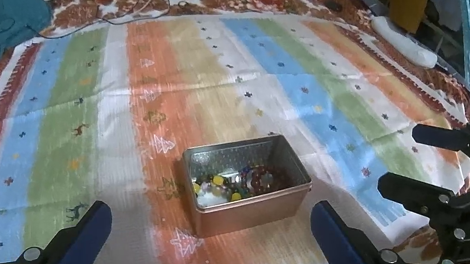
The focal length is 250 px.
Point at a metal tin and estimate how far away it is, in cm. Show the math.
Location: (227, 157)
Opposite edges: (240, 141), (257, 225)
Size in pixels = sqrt((257 - 240)^2 + (225 - 141)^2) = 86 px
Physical size: about 11.2 cm
Depth = focal length * physical size / size in pixels = 250 * 11.2 / 86 = 32.6 cm
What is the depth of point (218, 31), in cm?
71.0
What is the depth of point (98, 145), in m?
0.37
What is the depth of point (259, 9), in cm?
90.9
